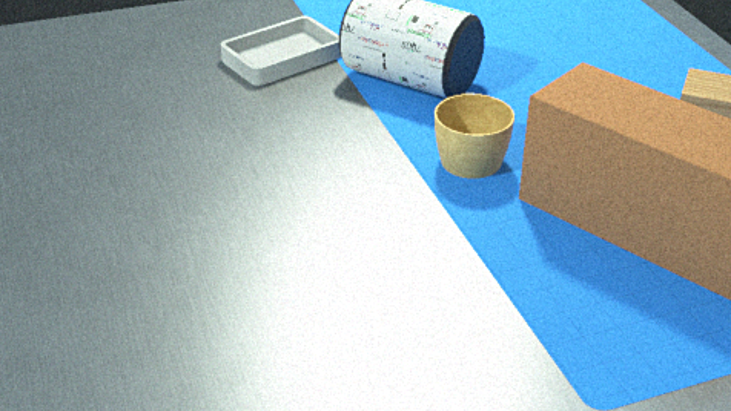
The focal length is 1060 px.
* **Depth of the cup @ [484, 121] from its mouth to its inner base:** 3.9 centimetres
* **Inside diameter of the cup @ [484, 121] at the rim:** 5.9 centimetres
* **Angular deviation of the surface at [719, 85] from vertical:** 90 deg
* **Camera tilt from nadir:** 54 deg
